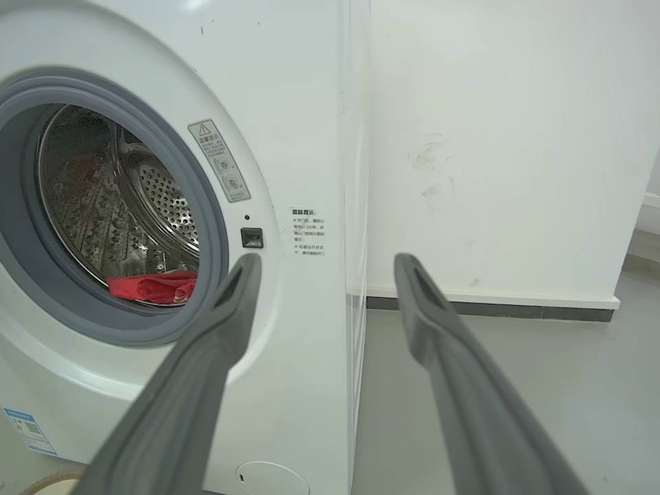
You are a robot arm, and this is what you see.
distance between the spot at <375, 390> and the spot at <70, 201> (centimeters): 75.1
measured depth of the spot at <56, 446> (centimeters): 57.7
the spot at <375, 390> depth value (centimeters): 77.7
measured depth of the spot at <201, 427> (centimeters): 6.6
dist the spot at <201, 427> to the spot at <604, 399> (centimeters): 95.3
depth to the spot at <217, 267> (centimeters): 37.3
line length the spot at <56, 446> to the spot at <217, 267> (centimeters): 53.5
